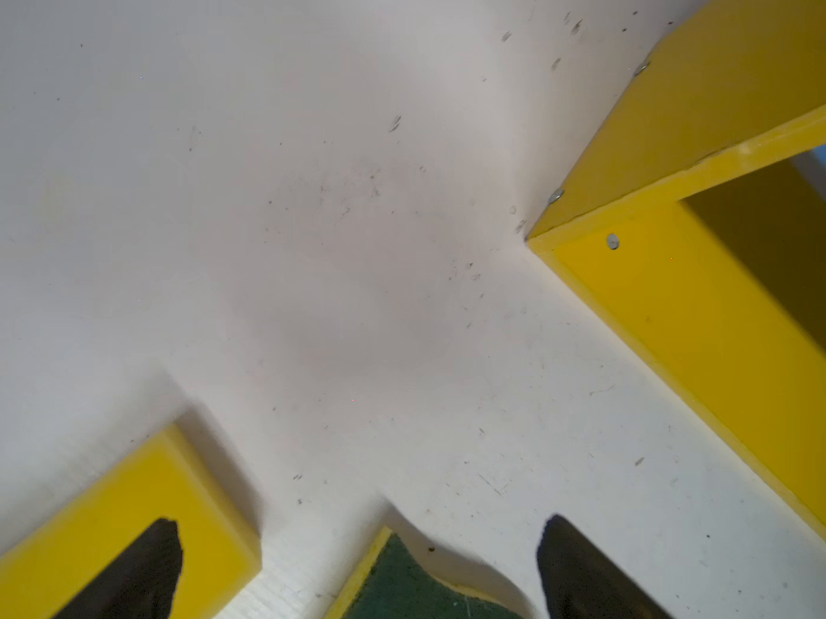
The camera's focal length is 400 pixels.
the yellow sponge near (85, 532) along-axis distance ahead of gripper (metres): 0.040
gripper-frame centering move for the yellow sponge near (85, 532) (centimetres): left 10.2 / down 5.2
